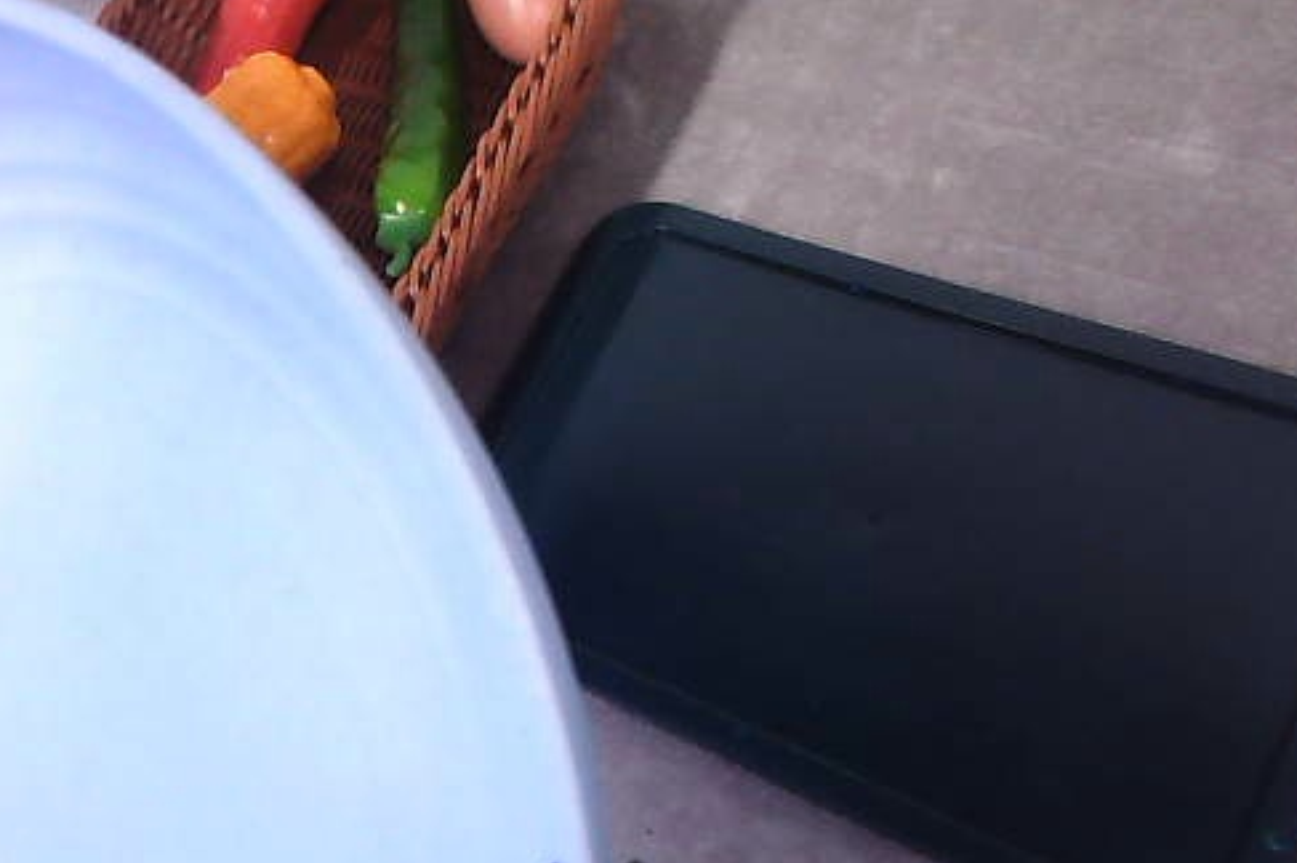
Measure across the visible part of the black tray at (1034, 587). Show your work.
Real span ≈ 16.1 cm
Opposite edges: (828, 801), (1033, 310)
Span in the image = √((1033 - 828)² + (801 - 310)²) = 532 px
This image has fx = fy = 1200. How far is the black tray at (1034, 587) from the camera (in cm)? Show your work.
Depth = focal length × real span / span in the image = 1200 × 16.1 / 532 = 36.3 cm
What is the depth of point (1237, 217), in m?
0.36
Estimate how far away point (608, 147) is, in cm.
44.2
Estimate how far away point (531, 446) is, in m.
0.40
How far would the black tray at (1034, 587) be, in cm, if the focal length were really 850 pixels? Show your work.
Depth = focal length × real span / span in the image = 850 × 16.1 / 532 = 25.7 cm
